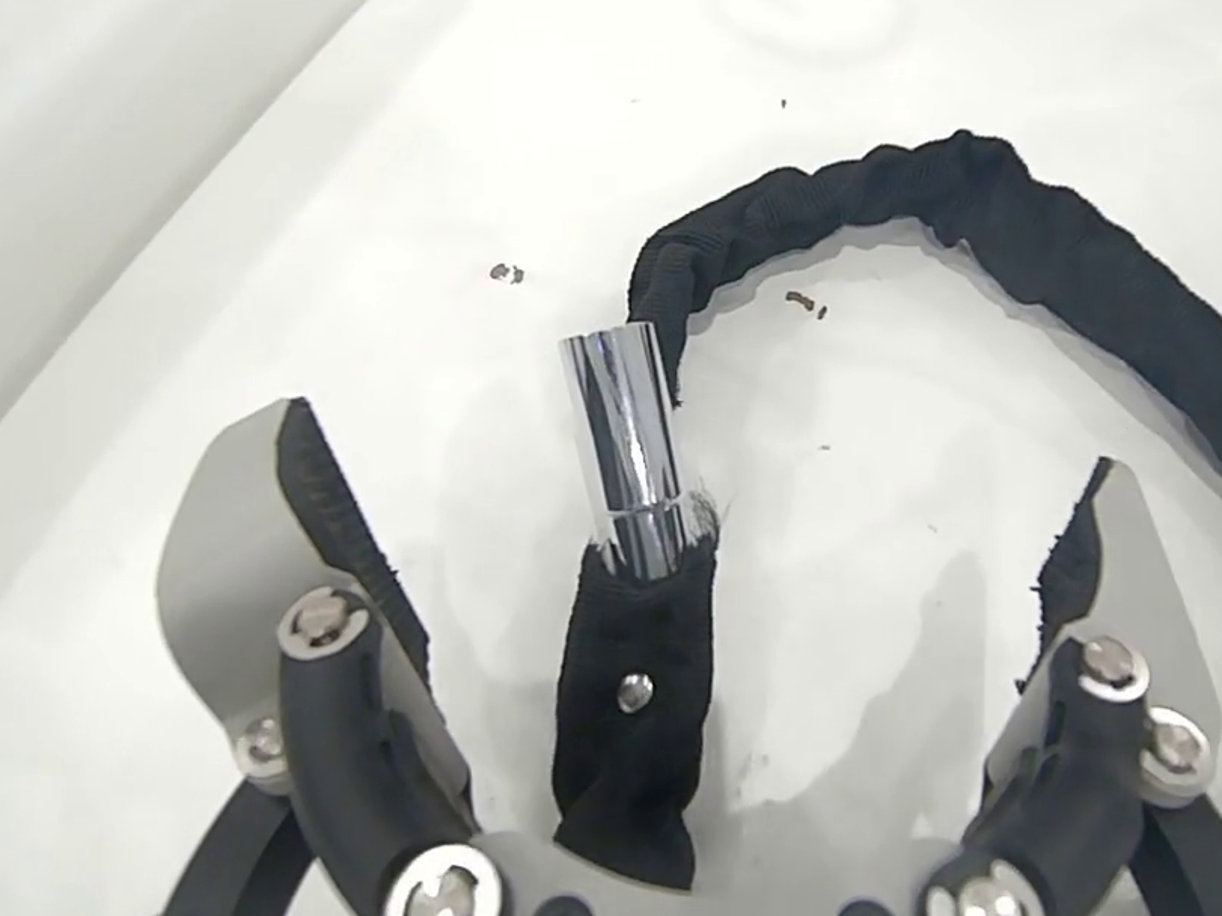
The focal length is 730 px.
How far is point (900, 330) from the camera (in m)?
0.192
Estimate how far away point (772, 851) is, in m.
0.138
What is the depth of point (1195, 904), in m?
0.068
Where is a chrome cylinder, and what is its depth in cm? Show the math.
Location: (644, 511)
Edge pixels: (599, 332), (660, 579)
Apparent size = √((660 - 599)² + (579 - 332)²) = 254 px
Real size ≈ 4.8 cm
Depth = focal length × real size / apparent size = 730 × 4.8 / 254 = 13.8 cm
